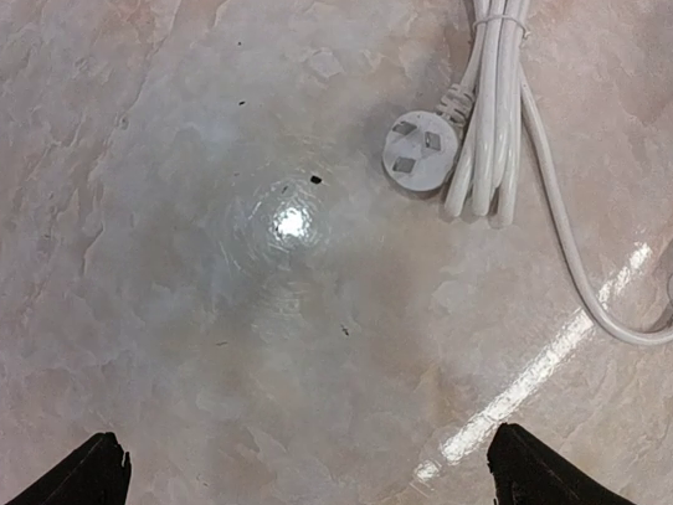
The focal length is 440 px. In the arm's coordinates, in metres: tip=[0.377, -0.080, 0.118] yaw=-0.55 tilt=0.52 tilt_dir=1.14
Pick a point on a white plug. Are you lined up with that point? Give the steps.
White plug: at (421, 150)
Spot straight below the gripper: (320, 361)
Offset right in the picture: about 0.046 m
Offset up in the picture: about 0.094 m
Picture right, in the arm's axes = (cos(yaw), sin(yaw)) = (cos(-0.55), sin(-0.55)) = (0.853, -0.523)
Picture up, in the arm's axes = (-sin(yaw), cos(yaw)) = (0.523, 0.853)
Move = offset right * picture right + offset up * picture up = 0.046 * (0.853, -0.523) + 0.094 * (0.523, 0.853) = (0.088, 0.056) m
New position = tip + move = (0.377, -0.080) + (0.088, 0.056) = (0.465, -0.024) m
Length of the move = sqrt(0.088^2 + 0.056^2) = 0.104 m
Lined up (within 0.02 m)? 0.104 >= 0.02, so no
